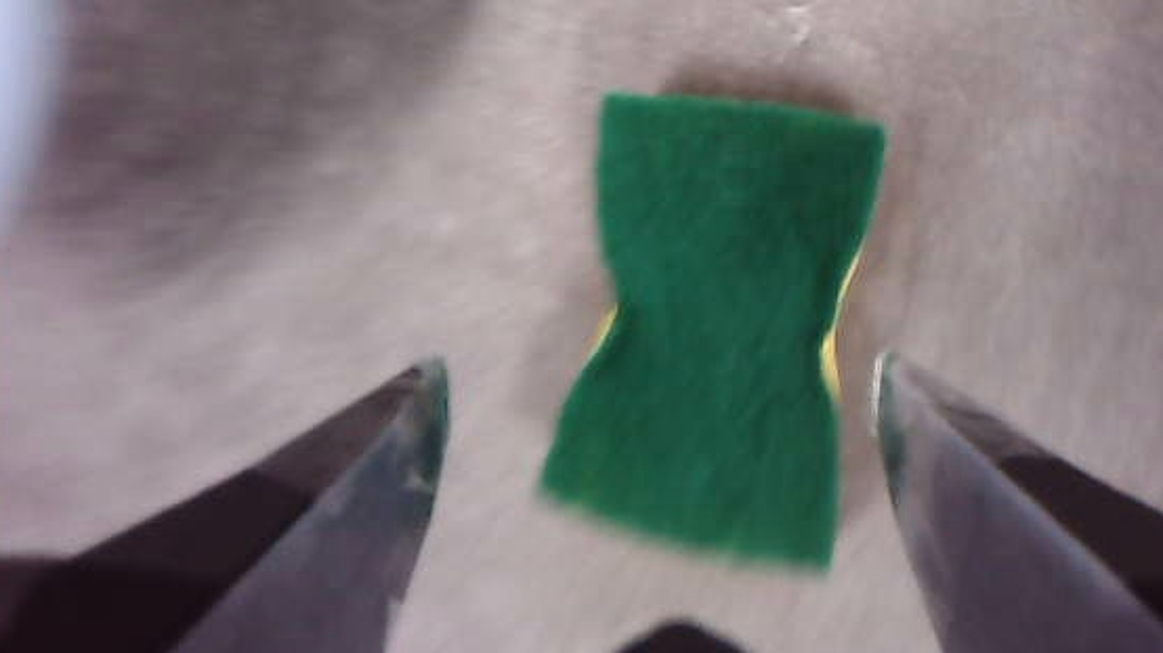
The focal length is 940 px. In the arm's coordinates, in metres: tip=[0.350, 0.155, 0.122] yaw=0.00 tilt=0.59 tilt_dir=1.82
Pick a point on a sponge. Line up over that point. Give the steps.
Sponge: pixel (698, 437)
Where the gripper would land: (720, 386)
Error right in the image ≈ -0.005 m
Error up in the image ≈ -0.011 m
Image right, in the arm's axes = (cos(yaw), sin(yaw)) = (cos(0.00), sin(0.00)) = (1.000, 0.000)
Image up, in the arm's axes = (-sin(yaw), cos(yaw)) = (0.000, 1.000)
Move = error right * image right + error up * image up = -0.005 * (1.000, 0.000) + (-0.011) * (0.000, 1.000) = (-0.005, -0.011) m
Goal = tip + move = (0.350, 0.155) + (-0.005, -0.011) = (0.345, 0.144) m
Distance to move = sqrt((-0.005)^2 + (-0.011)^2) = 0.012 m
Lined up before moving (within 0.02 m)? 0.012 < 0.02, so yes
